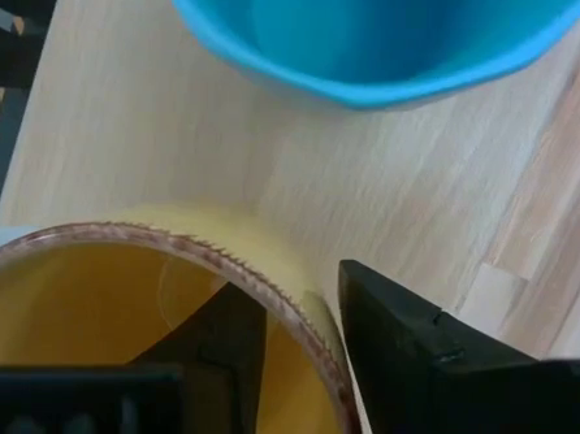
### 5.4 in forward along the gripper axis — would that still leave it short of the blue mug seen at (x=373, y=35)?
no

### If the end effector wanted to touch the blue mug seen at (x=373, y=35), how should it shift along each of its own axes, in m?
0.035 m to the right, then 0.059 m up, then 0.086 m forward

